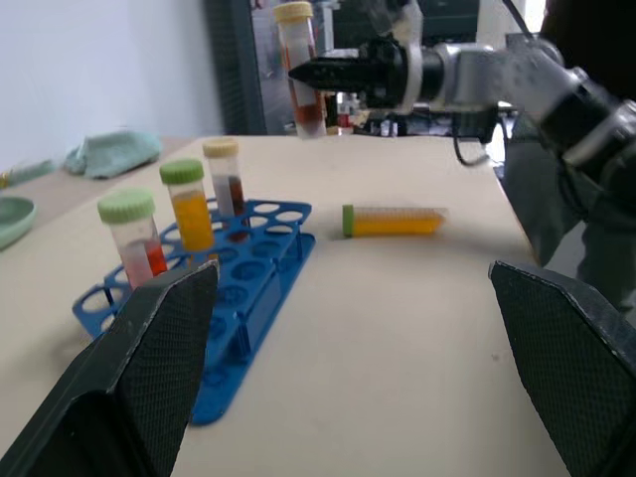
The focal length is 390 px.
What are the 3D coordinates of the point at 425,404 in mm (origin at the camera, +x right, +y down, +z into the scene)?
(67, 102, 245)

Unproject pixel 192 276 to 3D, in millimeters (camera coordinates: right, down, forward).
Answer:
(-27, 8, 85)

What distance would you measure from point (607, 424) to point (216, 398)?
0.233 metres

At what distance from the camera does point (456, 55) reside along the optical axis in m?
0.352

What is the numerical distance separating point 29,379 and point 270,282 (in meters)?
0.191

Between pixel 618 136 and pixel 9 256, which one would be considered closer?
pixel 618 136

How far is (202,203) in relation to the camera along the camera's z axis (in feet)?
1.100

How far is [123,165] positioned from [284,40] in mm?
486

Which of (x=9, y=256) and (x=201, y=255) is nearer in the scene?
(x=201, y=255)

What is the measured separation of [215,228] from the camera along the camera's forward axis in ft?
1.459

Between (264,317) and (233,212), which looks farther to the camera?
(233,212)

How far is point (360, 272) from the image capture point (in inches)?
14.88

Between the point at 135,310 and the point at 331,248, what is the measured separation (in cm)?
35.4

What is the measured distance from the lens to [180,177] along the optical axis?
1.029ft

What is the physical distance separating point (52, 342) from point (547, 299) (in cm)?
36.4

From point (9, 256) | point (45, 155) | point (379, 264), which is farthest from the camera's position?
point (45, 155)

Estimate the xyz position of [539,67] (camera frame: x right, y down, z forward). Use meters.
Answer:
(0.190, -0.152, 0.333)

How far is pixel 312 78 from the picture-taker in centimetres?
36.0

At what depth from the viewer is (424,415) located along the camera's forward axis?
0.779 feet

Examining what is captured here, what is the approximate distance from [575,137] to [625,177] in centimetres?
5.1

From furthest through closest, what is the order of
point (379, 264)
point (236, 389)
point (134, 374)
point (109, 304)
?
point (379, 264), point (109, 304), point (236, 389), point (134, 374)

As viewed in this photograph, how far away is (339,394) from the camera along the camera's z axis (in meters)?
0.256

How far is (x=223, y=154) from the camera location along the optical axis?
37.3 cm
